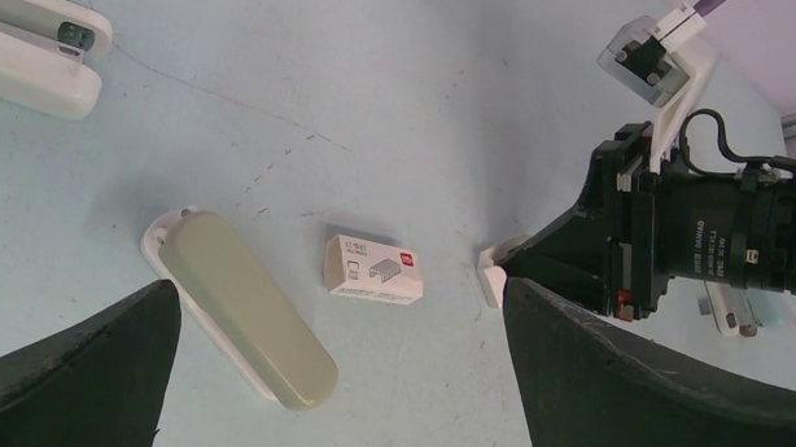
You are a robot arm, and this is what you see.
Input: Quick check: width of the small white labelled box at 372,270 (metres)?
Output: It measures about 0.031 m.
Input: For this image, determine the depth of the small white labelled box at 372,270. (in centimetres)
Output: I'd say 30.5 cm.
